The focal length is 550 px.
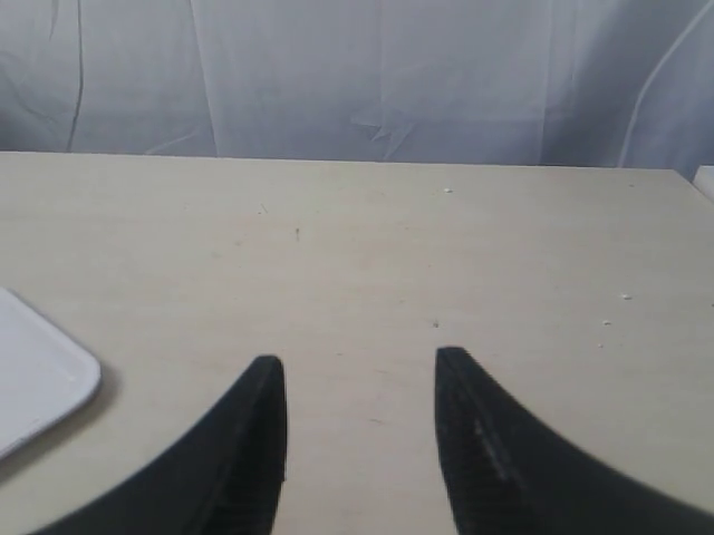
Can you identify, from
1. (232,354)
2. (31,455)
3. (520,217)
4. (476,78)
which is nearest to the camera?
(31,455)

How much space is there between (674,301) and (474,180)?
0.28 m

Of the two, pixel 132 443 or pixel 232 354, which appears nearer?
pixel 132 443

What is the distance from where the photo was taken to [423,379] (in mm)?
392

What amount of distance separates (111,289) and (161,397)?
0.15 metres

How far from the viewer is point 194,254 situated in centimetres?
52.7

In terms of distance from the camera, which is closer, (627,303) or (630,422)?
(630,422)

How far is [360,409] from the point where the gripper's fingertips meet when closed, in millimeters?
258

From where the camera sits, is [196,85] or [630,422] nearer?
[630,422]

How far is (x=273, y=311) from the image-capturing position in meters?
0.45

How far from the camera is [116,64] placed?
772 millimetres

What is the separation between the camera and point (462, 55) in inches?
28.54

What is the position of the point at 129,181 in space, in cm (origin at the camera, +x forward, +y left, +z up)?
(66.4, 27.1, 7.5)

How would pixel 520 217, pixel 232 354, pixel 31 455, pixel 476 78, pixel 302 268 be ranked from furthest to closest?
pixel 476 78 → pixel 520 217 → pixel 302 268 → pixel 232 354 → pixel 31 455

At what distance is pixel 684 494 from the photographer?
31.8 centimetres

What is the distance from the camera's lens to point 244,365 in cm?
40.1

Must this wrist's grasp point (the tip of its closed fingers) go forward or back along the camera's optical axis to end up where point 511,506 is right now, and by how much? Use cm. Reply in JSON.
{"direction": "back", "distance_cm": 5.1}

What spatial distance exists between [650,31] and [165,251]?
632mm

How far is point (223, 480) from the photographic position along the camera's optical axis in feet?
0.24

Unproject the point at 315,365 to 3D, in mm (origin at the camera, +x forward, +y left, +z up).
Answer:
(402, 29, -89)

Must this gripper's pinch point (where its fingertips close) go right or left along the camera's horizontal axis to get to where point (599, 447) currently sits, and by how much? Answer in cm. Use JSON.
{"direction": "right", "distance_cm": 15.0}

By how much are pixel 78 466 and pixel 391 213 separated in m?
0.38

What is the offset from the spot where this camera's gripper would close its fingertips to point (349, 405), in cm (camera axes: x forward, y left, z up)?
(25.0, 0.5, -7.5)

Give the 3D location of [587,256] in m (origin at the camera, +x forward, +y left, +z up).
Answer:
(0.541, -0.227, -0.013)

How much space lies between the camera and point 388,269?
51.2 cm

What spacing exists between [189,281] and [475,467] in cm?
43.4

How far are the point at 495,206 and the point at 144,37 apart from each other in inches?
20.37
